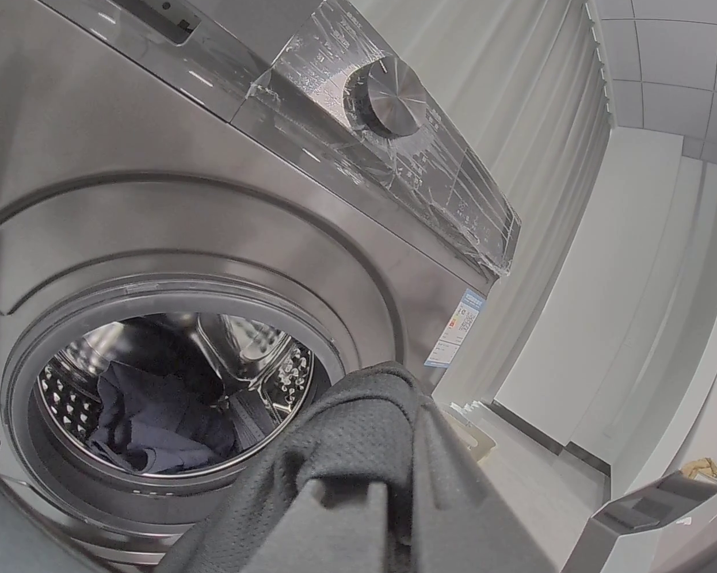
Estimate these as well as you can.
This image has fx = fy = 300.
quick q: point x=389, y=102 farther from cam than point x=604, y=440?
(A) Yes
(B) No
B
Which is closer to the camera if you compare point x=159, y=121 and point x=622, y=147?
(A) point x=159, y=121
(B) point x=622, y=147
A
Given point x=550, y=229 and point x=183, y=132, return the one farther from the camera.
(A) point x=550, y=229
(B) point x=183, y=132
A
